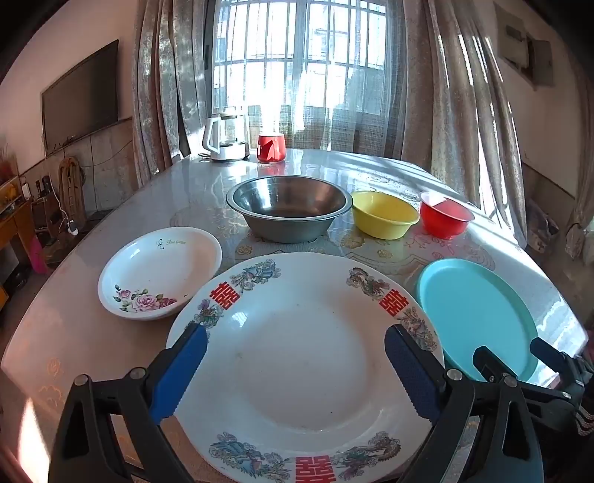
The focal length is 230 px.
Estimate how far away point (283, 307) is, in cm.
20.1
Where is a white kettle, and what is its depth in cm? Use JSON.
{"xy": [227, 138], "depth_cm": 66.1}
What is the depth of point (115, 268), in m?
0.212
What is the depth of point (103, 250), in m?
0.274
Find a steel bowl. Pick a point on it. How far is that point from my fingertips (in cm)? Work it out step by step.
Where the fingertips would meet: at (294, 319), depth ~ 13.1 cm
Steel bowl: at (290, 208), depth ~ 37.2 cm
Forward = object depth - fingertip depth = 37.2 - 13.1 = 24.1 cm
Right of the fingertips ~ -0.8 cm
Down from the fingertips ~ -11.9 cm
Straight-line distance = sqrt(forward**2 + right**2 + down**2) = sqrt(24.1**2 + (-0.8)**2 + (-11.9)**2) = 26.9 cm
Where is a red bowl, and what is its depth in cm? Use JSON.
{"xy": [446, 217], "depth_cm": 30.3}
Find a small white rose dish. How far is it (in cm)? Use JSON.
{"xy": [156, 271], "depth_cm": 23.7}
